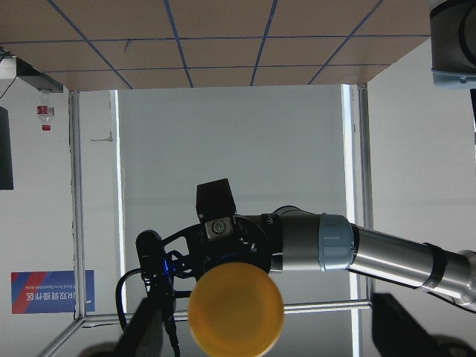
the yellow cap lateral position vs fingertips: 1.4 cm to the left
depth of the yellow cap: 15.6 cm
